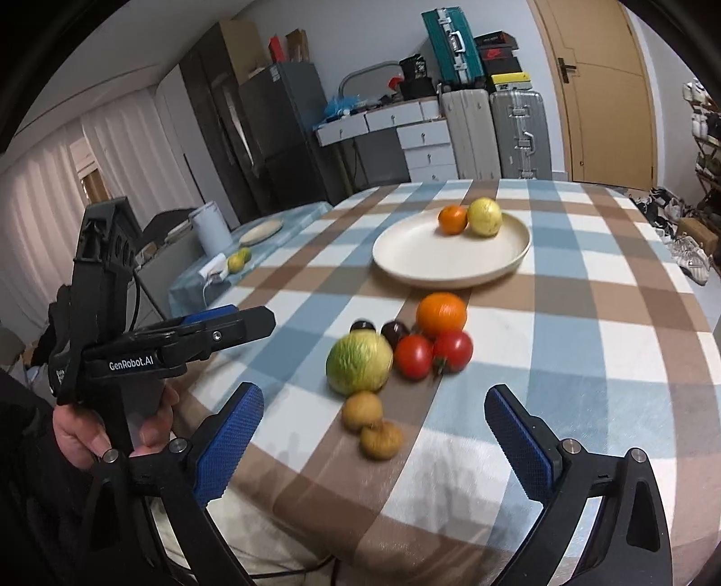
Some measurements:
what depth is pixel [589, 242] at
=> 0.279 meters
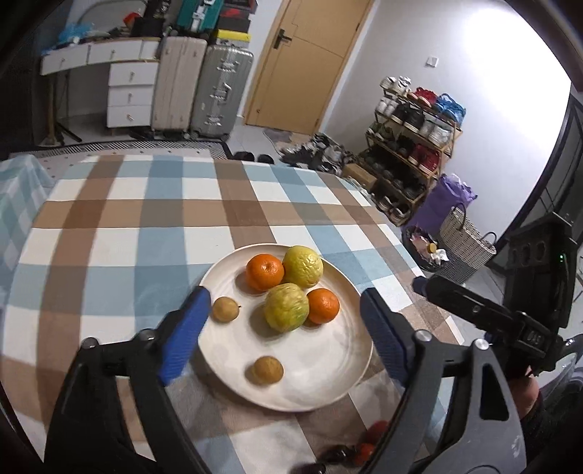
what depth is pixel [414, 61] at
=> 1.346 meters
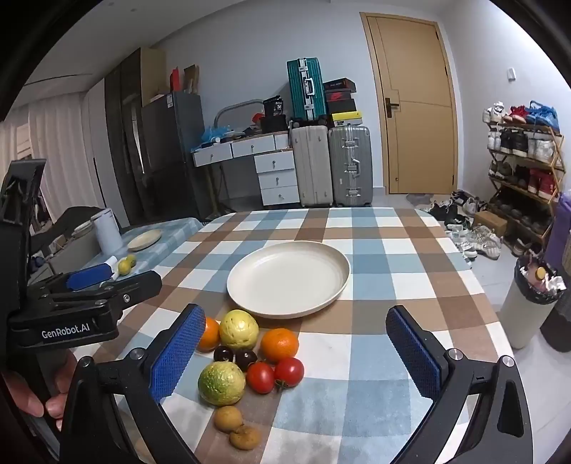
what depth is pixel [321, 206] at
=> 1.951 meters
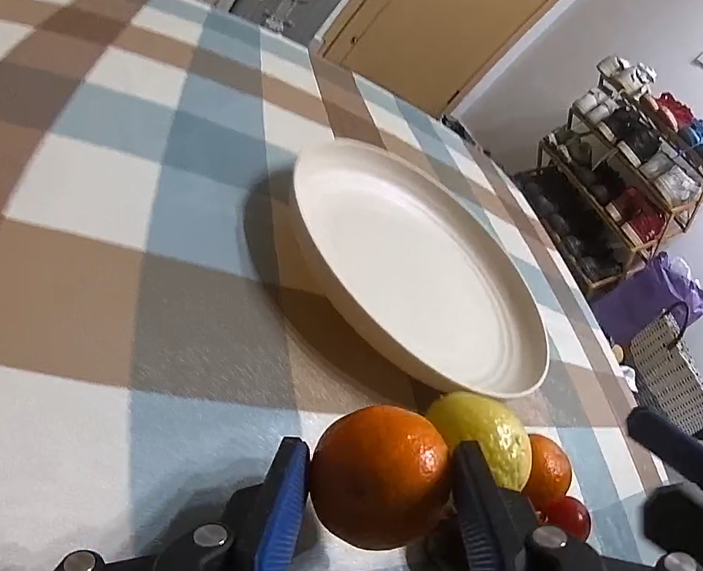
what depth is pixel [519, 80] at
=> 2.277 meters
